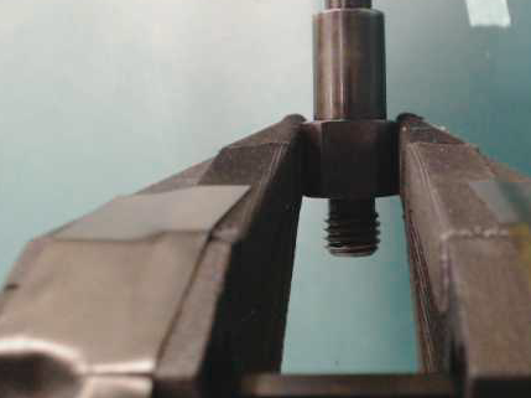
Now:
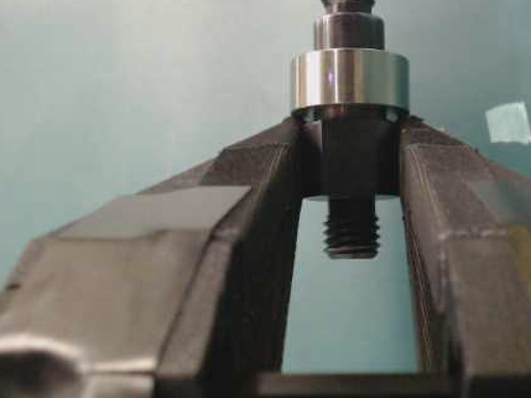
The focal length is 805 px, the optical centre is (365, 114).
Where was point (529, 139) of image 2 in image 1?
[506, 20]
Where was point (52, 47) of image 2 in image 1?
out of view
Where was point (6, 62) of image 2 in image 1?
out of view
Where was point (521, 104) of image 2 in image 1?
out of view
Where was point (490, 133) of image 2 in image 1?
[469, 15]
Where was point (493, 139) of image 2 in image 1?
[472, 21]
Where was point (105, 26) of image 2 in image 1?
out of view
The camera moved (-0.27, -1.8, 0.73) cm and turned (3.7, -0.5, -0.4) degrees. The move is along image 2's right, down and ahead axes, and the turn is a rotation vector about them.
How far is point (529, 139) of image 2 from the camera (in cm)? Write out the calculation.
Same point in image 1: (506, 20)
Lens distortion: small
With the camera's turn undone = (506, 20) rotated by (-3.7, 0.5, 0.4) degrees = (513, 73)
Shift in y = 73 - 139 = -66 px
Pixels from centre = 73 - 114 = -41 px
Depth = (focal length * move down - pixels from centre * move ahead) / shift = (805 * (-1.8) - (-41) * 0.73) / (-66) = (-1449 - (-29.93)) / (-66) = -1419.07 / (-66) = 21.5 cm
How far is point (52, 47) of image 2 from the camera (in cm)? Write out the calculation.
Same point in image 1: out of view, so can't triangulate
Depth: about 26.5 cm
